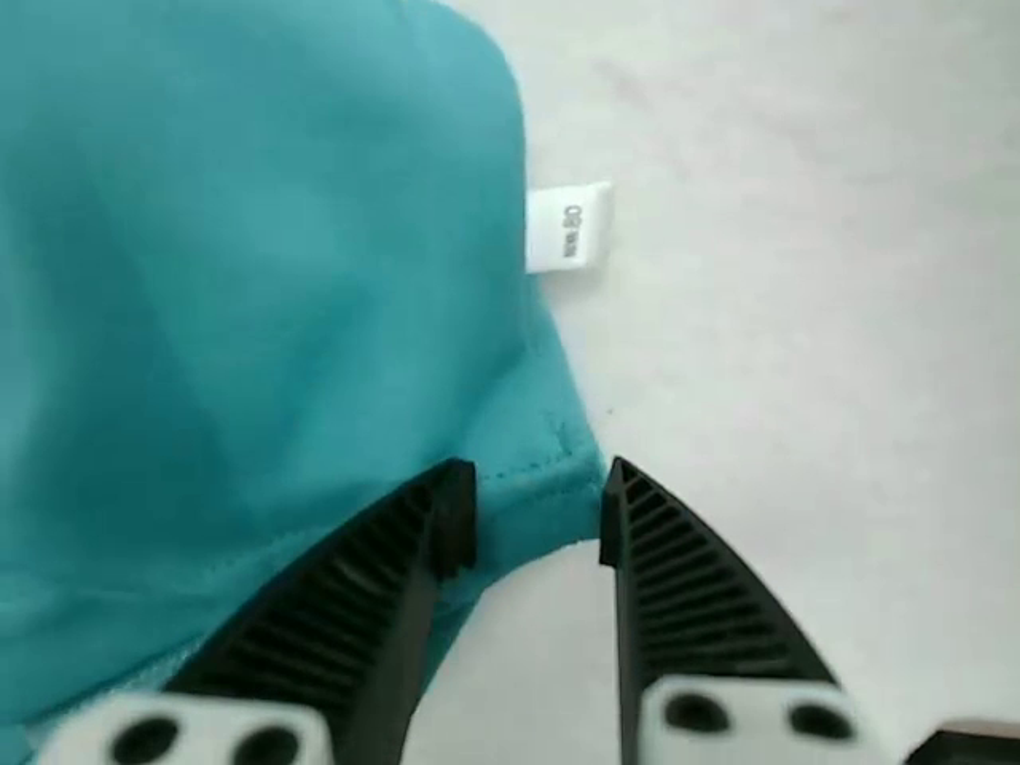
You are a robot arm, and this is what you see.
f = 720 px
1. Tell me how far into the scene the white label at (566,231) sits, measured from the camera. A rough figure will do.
13cm
